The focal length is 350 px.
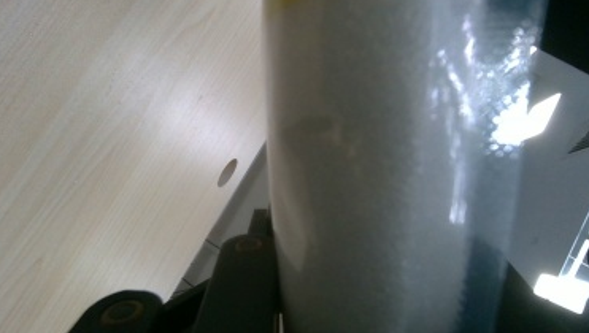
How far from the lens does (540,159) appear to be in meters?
2.667

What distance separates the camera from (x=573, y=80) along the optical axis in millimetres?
2692

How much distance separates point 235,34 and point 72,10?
183 mm

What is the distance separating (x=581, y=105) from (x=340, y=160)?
346.5cm

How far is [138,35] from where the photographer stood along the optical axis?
0.239 meters

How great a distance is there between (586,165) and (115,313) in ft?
11.009

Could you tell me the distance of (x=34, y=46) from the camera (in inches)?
7.02

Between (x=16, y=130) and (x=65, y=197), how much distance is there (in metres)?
0.077

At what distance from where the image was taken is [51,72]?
194 mm

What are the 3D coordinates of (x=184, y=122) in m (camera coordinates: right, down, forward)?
(-0.111, -0.044, 0.354)

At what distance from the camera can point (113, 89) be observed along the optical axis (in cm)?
24.4

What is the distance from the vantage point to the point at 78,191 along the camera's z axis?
26.5 cm

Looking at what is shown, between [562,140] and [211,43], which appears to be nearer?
[211,43]

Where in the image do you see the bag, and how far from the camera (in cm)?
(383,175), 5.5 cm

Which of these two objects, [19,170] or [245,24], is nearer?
[19,170]

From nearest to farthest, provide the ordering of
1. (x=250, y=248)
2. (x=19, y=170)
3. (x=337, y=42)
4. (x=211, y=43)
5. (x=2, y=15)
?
(x=337, y=42)
(x=250, y=248)
(x=2, y=15)
(x=19, y=170)
(x=211, y=43)

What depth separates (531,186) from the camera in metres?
2.655

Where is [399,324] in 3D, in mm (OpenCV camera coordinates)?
(19, 28, 60)
